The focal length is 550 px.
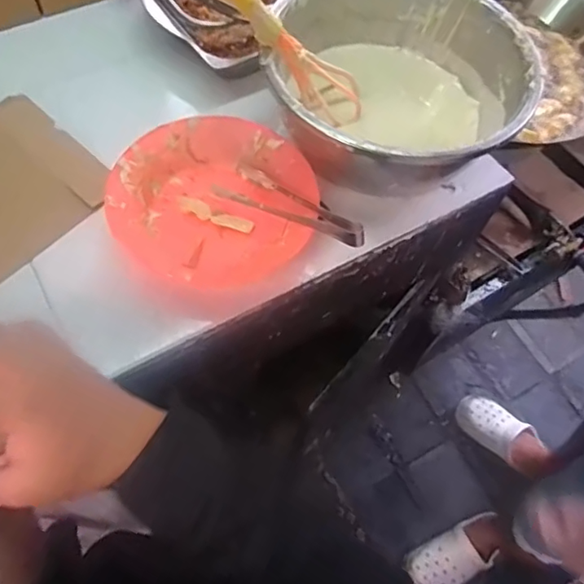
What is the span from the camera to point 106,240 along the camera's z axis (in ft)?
1.778

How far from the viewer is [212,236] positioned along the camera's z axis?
588 mm

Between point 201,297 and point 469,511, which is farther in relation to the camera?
point 469,511

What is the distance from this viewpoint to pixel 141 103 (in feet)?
2.520

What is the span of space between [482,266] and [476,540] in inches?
29.18

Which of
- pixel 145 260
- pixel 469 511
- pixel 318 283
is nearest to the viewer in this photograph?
pixel 145 260

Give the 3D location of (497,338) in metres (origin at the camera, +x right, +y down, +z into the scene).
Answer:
(0.617, 0.140, 1.693)

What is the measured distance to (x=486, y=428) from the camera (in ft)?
4.915

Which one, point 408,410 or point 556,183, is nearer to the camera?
point 556,183

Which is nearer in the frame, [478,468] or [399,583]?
[399,583]

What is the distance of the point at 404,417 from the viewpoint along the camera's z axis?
1506 millimetres

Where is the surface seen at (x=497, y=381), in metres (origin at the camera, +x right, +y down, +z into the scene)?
(0.595, 0.260, 1.632)

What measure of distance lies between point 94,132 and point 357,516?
117.9 cm

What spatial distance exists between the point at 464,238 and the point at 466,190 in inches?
3.95

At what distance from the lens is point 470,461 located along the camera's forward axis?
1.526 m

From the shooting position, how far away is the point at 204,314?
0.542m

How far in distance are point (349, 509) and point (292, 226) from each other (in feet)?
3.405

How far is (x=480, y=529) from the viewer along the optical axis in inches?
52.98

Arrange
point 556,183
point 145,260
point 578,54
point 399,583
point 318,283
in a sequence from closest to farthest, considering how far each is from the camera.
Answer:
point 399,583 < point 145,260 < point 318,283 < point 578,54 < point 556,183

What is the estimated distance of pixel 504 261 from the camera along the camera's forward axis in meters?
0.986

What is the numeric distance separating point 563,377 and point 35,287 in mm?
1538

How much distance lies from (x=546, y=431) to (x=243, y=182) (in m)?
1.289

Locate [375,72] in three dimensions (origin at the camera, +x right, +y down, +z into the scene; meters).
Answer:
(0.102, -0.269, 0.677)
